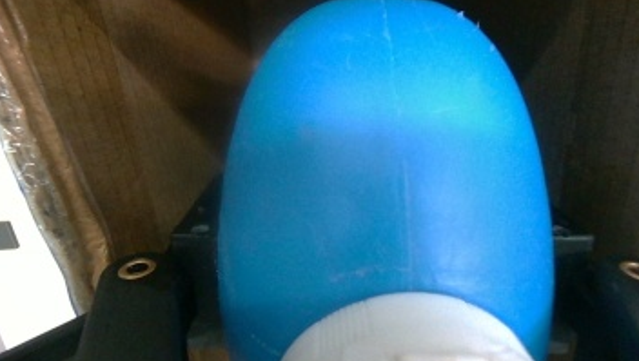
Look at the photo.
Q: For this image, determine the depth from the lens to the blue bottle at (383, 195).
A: Roughly 7 cm
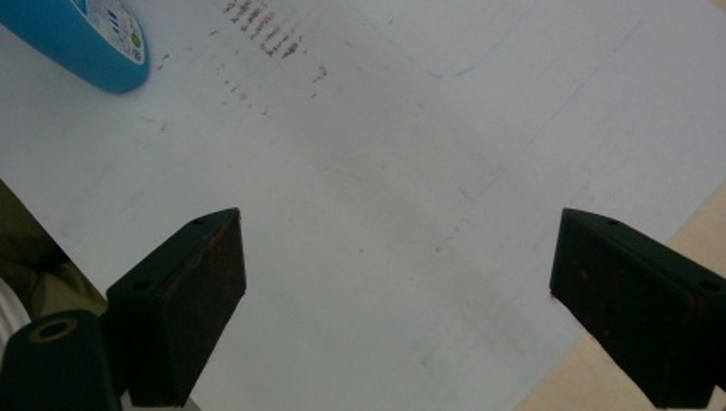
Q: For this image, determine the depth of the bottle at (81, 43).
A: Roughly 24 cm
